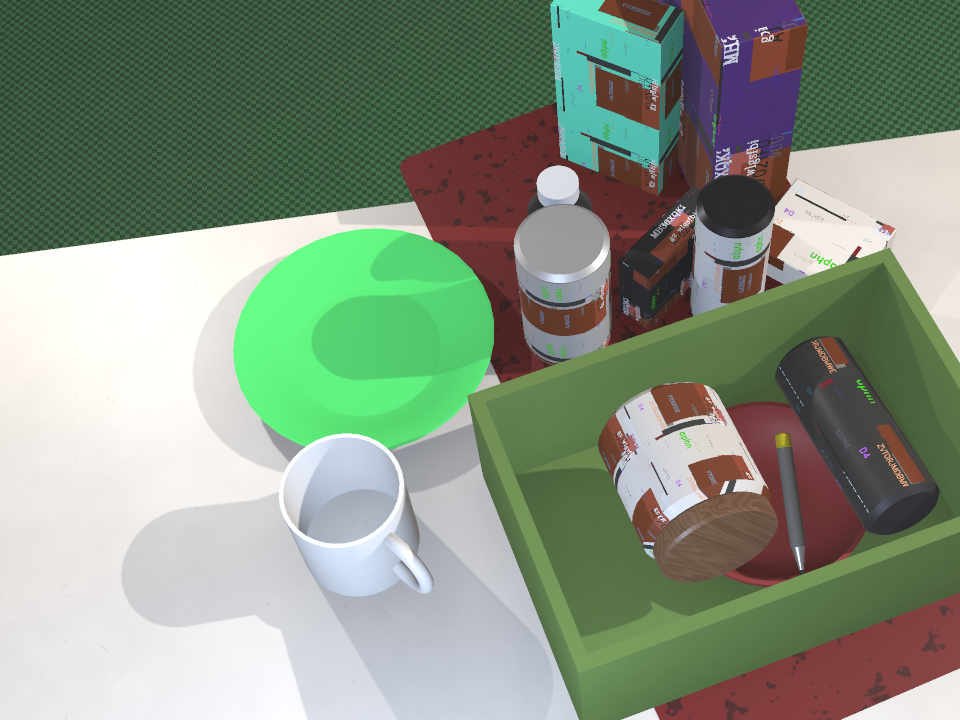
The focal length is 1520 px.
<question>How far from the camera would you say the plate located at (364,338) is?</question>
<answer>115.5 centimetres</answer>
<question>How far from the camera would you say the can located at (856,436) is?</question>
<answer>97.7 centimetres</answer>
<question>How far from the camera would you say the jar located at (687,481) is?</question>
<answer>93.3 centimetres</answer>
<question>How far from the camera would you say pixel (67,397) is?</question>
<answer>115.6 centimetres</answer>
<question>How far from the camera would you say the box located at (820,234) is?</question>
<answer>113.7 centimetres</answer>
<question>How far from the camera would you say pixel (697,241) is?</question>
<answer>105.6 centimetres</answer>
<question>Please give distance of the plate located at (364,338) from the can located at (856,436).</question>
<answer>38.0 centimetres</answer>
